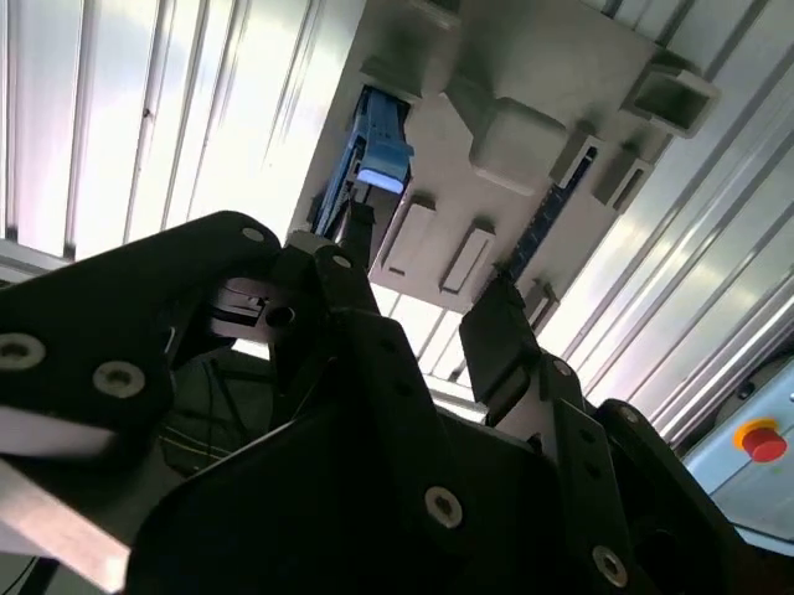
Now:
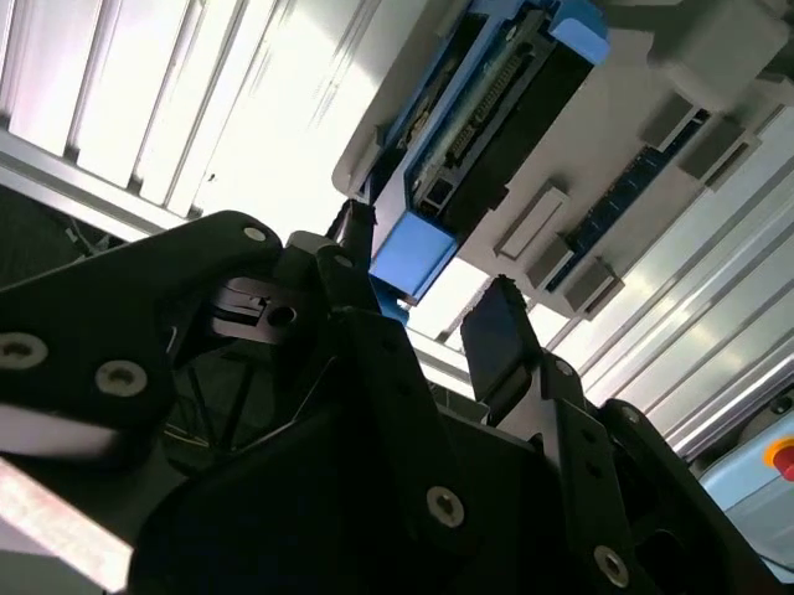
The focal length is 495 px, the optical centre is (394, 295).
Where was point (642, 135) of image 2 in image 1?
[550, 173]
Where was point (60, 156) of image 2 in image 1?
[60, 257]
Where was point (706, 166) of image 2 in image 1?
[610, 193]
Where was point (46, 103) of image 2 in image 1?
[42, 216]
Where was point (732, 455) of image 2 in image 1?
[704, 442]
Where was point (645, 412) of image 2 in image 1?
hidden
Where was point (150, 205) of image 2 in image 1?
hidden
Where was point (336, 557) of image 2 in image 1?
on the gripper
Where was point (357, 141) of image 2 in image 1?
[300, 211]
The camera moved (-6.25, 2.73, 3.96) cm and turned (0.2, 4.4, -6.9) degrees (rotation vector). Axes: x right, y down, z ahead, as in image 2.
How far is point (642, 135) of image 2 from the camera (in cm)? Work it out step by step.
In image 1: (550, 173)
Lens distortion: small
With the camera's turn undone = (550, 173) rotated by (-0.2, -4.4, 6.9) degrees = (522, 194)
Parallax in x = 522 - 642 = -120 px
Pixels from centre = 522 - 394 = 128 px
Depth = (focal length × move right - pixels from centre × move ahead) / parallax = (495 × (-6.25) - 128 × 3.96) / (-120) = (-3093.75 - 506.88) / (-120) = -3600.63 / (-120) = 30.0 cm
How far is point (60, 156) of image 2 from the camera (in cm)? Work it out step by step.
In image 1: (60, 257)
Lens distortion: small
With the camera's turn undone = (60, 257) rotated by (-0.2, -4.4, 6.9) degrees = (9, 212)
Parallax in y = 212 - 156 = 56 px
Pixels from centre = 212 - 295 = -83 px
Depth = (focal length × move down - pixels from centre × move ahead) / parallax = (495 × 2.73 - (-83) × 3.96) / 56 = (1351.35 - (-328.68)) / 56 = 1680.03 / 56 = 30.0 cm
